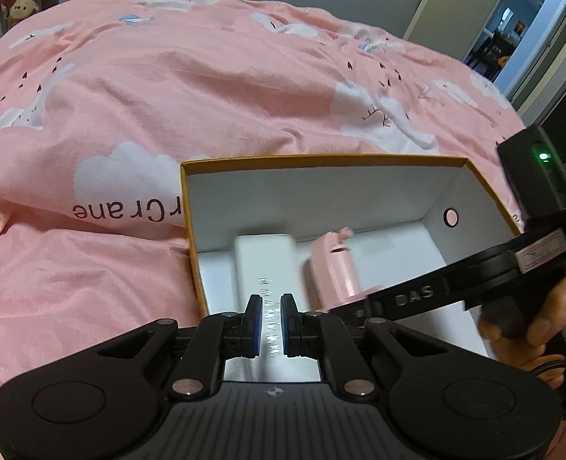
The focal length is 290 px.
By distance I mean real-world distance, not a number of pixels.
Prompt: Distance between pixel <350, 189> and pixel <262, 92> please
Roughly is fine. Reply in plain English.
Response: Pixel <350, 189> and pixel <262, 92> are 0.15 m apart.

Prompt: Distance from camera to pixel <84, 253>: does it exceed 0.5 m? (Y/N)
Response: N

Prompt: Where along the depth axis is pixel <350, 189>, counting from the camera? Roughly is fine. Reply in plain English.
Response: The depth of pixel <350, 189> is 0.26 m.

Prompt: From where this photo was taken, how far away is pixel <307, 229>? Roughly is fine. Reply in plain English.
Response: In this image, the depth of pixel <307, 229> is roughly 0.29 m.

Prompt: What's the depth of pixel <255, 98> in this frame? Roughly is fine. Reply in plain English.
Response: The range from the camera to pixel <255, 98> is 0.30 m.

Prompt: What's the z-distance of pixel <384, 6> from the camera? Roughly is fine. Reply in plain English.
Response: The range from the camera to pixel <384, 6> is 1.39 m.

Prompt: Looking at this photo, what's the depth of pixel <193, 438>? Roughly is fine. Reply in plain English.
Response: In this image, the depth of pixel <193, 438> is roughly 0.04 m.

